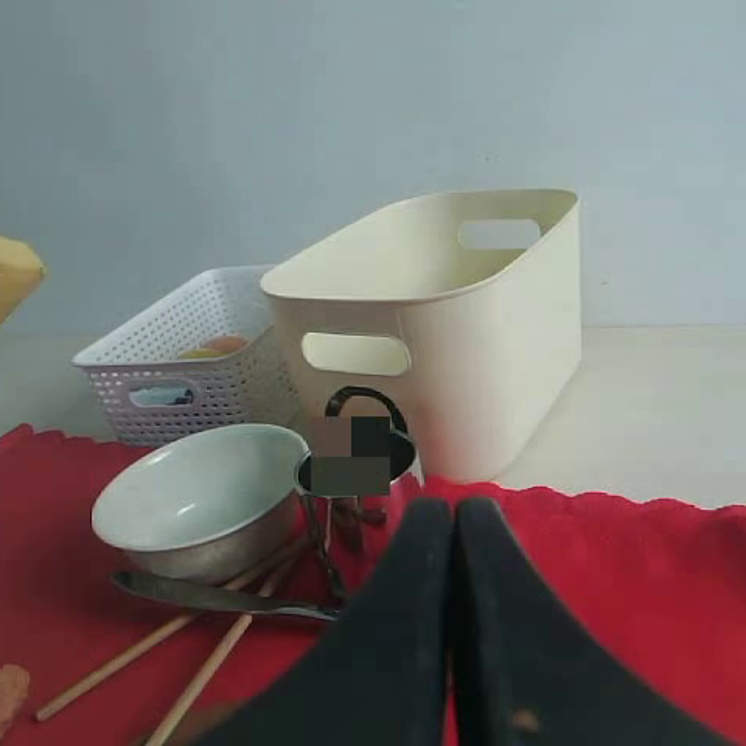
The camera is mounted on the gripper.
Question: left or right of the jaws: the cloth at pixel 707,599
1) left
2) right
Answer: 2)

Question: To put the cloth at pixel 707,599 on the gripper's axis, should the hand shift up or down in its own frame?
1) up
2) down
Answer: 2)

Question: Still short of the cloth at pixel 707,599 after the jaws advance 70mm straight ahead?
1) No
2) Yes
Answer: 2)

